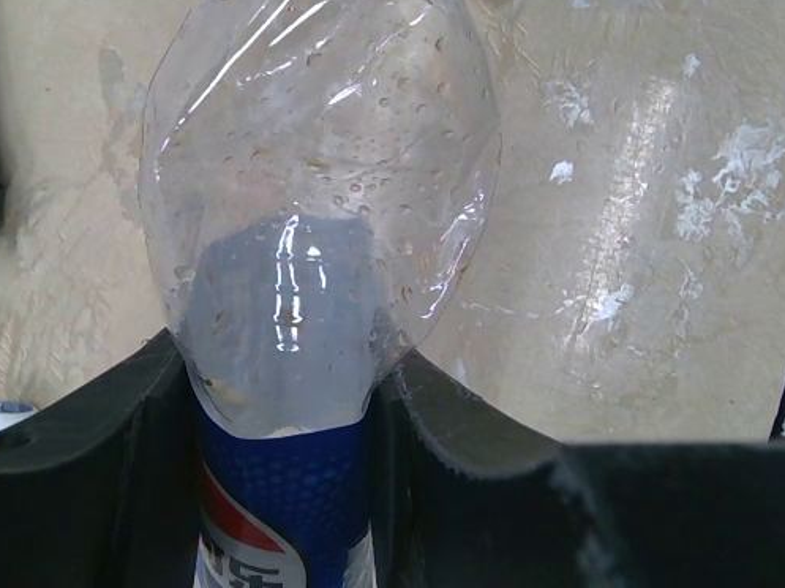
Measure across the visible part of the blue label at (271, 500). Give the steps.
Actual size ≈ 2.9 cm
Opposite edges: (202, 500), (368, 500)
Apparent size = 368 - 202 = 166 px
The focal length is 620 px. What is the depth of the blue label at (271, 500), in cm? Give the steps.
Distance = focal length × actual size / apparent size = 620 × 2.9 / 166 = 10.8 cm
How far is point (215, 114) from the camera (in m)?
0.08
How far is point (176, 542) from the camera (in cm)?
9.9
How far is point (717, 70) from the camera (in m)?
0.26
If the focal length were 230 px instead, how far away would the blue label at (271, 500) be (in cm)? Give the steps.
Distance = focal length × actual size / apparent size = 230 × 2.9 / 166 = 4.0 cm
